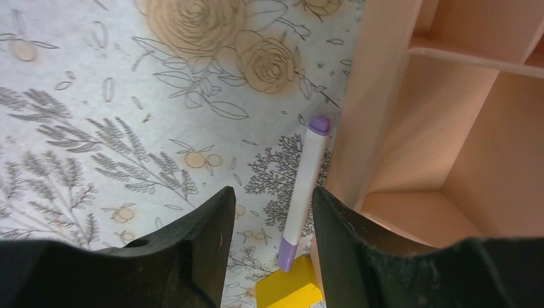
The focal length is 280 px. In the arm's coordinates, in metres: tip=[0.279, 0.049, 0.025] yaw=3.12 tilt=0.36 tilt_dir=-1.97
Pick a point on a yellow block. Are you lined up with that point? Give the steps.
Yellow block: at (288, 290)
Where the gripper would land: (268, 167)
Offset right in the image: about 0.011 m
Offset up in the image: about -0.097 m
Image right, in the arm's axes = (cos(yaw), sin(yaw)) = (cos(3.12), sin(3.12)) = (-1.000, 0.022)
Image up, in the arm's axes = (-sin(yaw), cos(yaw)) = (-0.022, -1.000)
Move = offset right * image right + offset up * image up = 0.011 * (-1.000, 0.022) + (-0.097) * (-0.022, -1.000) = (-0.009, 0.097) m
Target = tip + move = (0.279, 0.049) + (-0.009, 0.097) = (0.270, 0.146) m
Length of the move = sqrt((-0.009)^2 + 0.097^2) = 0.097 m
Lined up (within 0.02 m)? 0.097 >= 0.02, so no
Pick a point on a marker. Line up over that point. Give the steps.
Marker: at (318, 131)
Where the gripper would land: (268, 167)
Offset right in the image: about 0.026 m
Offset up in the image: about 0.027 m
Image right, in the arm's axes = (cos(yaw), sin(yaw)) = (cos(3.12), sin(3.12)) = (-1.000, 0.022)
Image up, in the arm's axes = (-sin(yaw), cos(yaw)) = (-0.022, -1.000)
Move = offset right * image right + offset up * image up = 0.026 * (-1.000, 0.022) + 0.027 * (-0.022, -1.000) = (-0.027, -0.026) m
Target = tip + move = (0.279, 0.049) + (-0.027, -0.026) = (0.252, 0.023) m
Length of the move = sqrt((-0.027)^2 + (-0.026)^2) = 0.037 m
Already lined up (within 0.02 m)? 0.037 >= 0.02, so no
